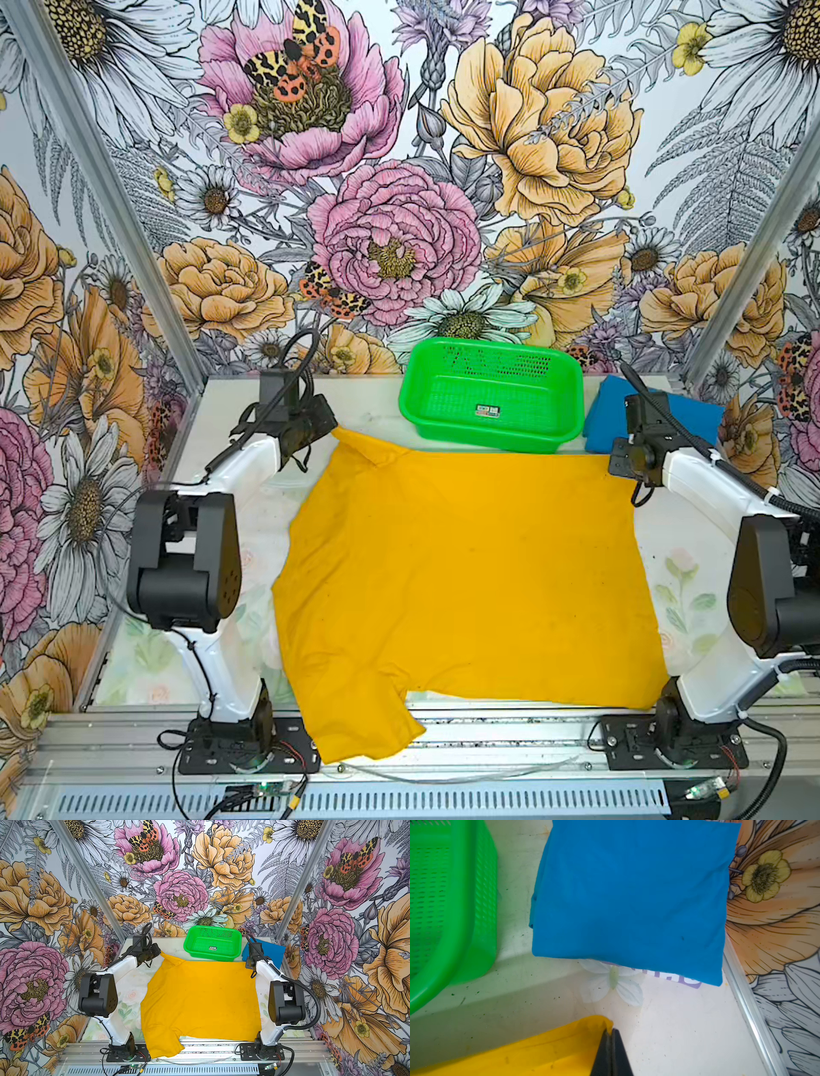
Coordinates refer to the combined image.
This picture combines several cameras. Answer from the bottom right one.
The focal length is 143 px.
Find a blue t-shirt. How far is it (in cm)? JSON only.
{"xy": [632, 893], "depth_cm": 17.9}
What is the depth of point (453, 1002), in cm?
17.2
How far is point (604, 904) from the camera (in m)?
0.17
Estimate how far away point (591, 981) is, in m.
0.20
